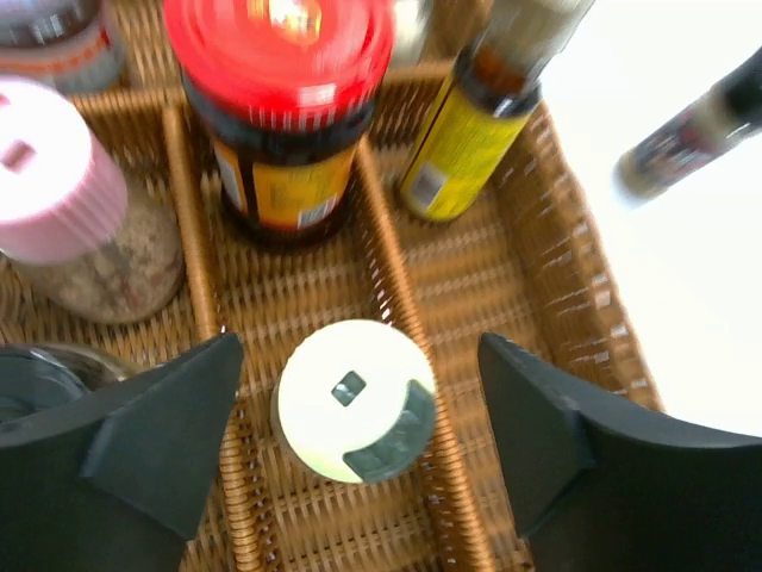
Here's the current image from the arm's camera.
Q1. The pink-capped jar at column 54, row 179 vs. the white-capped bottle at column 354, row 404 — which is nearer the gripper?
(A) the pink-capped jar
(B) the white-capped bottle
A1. B

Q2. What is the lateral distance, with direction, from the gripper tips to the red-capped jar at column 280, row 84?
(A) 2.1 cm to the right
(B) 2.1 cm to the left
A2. B

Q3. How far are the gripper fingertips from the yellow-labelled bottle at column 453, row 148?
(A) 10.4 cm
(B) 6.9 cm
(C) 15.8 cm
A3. A

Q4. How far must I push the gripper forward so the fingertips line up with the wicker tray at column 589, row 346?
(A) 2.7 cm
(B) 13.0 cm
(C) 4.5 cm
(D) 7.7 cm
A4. C

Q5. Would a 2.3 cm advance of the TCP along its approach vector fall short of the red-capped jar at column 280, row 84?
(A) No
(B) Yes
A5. B

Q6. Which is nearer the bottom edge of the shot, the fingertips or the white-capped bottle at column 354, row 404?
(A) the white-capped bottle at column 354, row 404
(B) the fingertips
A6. A

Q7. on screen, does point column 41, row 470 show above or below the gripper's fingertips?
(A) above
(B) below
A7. B

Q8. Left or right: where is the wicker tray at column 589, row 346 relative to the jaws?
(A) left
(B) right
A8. B

